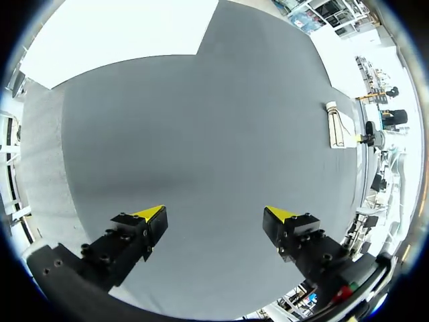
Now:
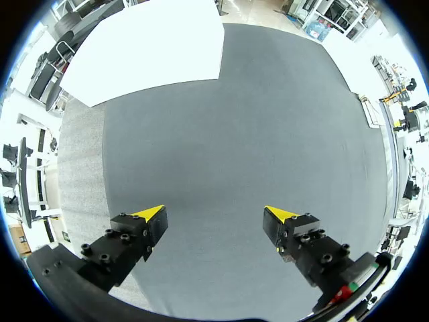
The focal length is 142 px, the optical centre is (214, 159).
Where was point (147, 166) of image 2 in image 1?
[112, 156]
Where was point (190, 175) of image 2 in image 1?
[162, 165]
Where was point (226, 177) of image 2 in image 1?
[202, 167]
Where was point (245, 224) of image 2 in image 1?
[221, 215]
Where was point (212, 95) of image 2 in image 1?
[189, 73]
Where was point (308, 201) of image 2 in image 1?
[283, 191]
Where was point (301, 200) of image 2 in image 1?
[277, 190]
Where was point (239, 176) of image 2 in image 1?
[215, 165]
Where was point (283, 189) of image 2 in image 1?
[259, 179]
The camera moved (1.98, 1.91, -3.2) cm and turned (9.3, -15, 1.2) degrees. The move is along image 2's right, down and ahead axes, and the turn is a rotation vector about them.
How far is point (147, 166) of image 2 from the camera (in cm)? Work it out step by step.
Match in image 1: (112, 156)
Lens distortion: too large to triangulate
Depth ≈ 27.1 cm
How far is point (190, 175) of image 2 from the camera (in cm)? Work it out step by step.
Match in image 1: (162, 165)
Lens distortion: small
With the camera's turn undone = (162, 165) rotated by (-9.3, 15, -1.2) degrees = (201, 188)
Shift in y = 188 - 175 = 13 px
Pixels from centre = 188 - 159 = 29 px
Depth = (focal length · move down - pixels from centre · move ahead) / shift = (142 · 1.91 - 29 · (-3.2)) / 13 = (271.22 - (-92.8)) / 13 = 364.02 / 13 = 28.0 cm
